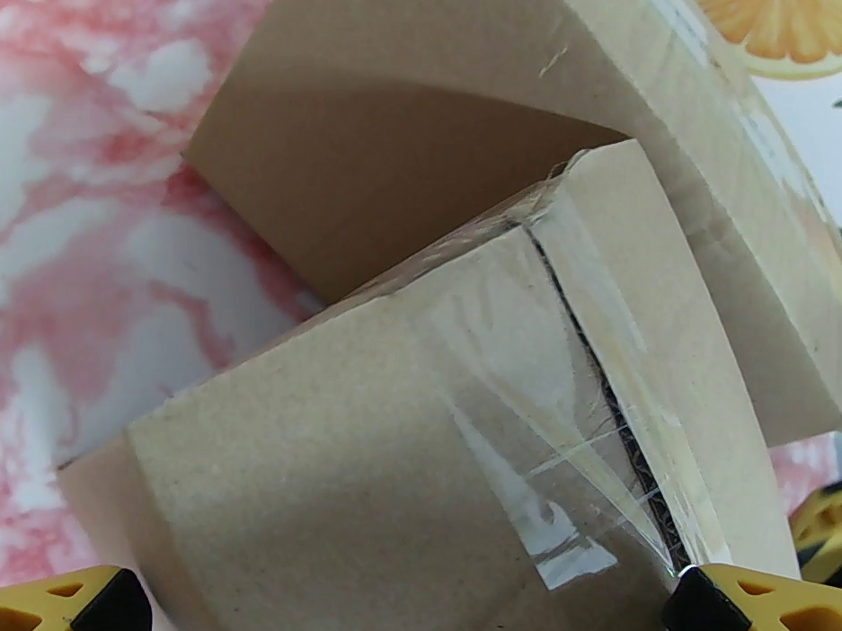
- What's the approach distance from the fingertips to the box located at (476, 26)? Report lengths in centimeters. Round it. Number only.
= 9
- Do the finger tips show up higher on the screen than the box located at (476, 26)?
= no
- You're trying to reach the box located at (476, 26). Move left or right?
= right
